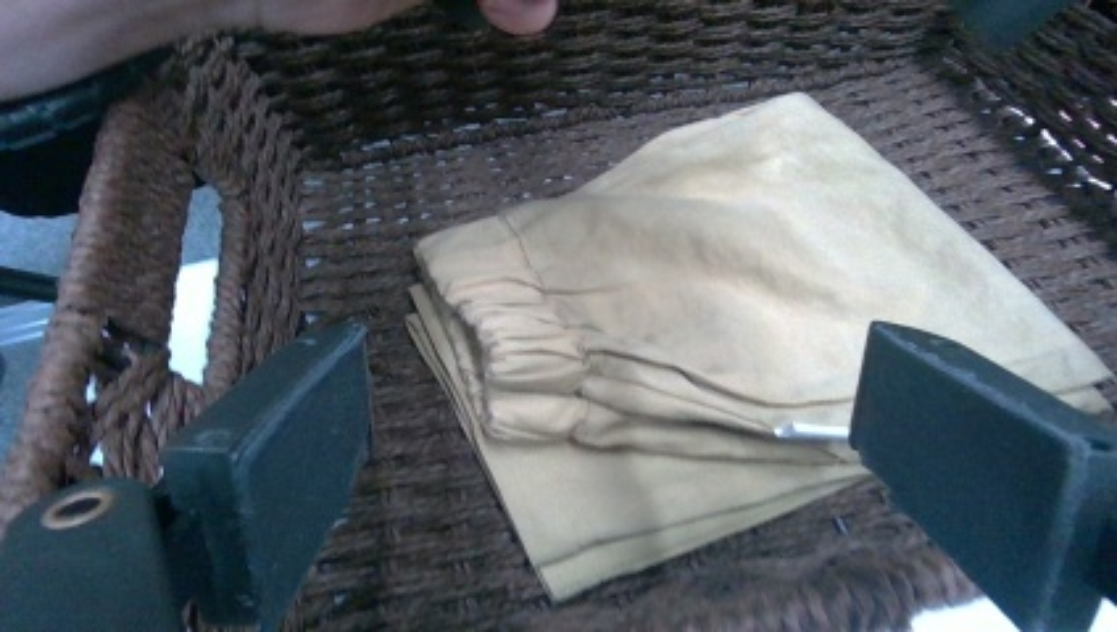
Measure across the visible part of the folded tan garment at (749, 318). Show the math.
True size ≈ 22.0 cm
Edge pixels: (459, 419), (975, 241)
Size in pixels = √((975 - 459)² + (419 - 241)²) = 546 px
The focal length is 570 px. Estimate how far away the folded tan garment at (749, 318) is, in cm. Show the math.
Distance = focal length · true size / size in pixels = 570 · 22.0 / 546 = 23.0 cm
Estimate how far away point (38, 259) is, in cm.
110.7
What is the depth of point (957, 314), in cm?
21.9
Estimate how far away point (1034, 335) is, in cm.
20.7
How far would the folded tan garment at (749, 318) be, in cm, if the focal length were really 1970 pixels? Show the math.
Distance = focal length · true size / size in pixels = 1970 · 22.0 / 546 = 79.4 cm
